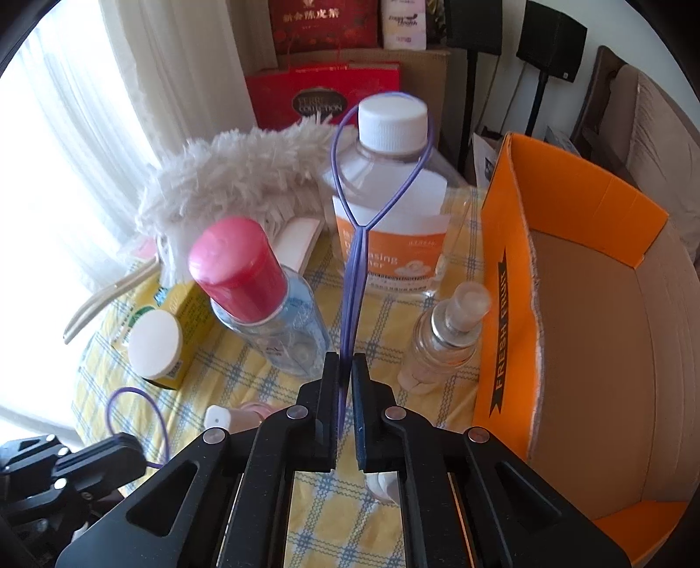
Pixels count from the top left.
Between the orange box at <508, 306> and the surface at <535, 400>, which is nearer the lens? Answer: It's the surface at <535, 400>.
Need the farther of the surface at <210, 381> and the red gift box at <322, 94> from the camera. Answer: It would be the red gift box at <322, 94>.
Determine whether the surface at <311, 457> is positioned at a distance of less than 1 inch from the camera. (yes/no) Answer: no
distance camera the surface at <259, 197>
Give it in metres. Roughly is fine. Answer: Depth: 0.16 metres.
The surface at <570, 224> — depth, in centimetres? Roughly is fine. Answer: Depth: 19 centimetres.
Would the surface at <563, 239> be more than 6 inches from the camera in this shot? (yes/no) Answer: yes
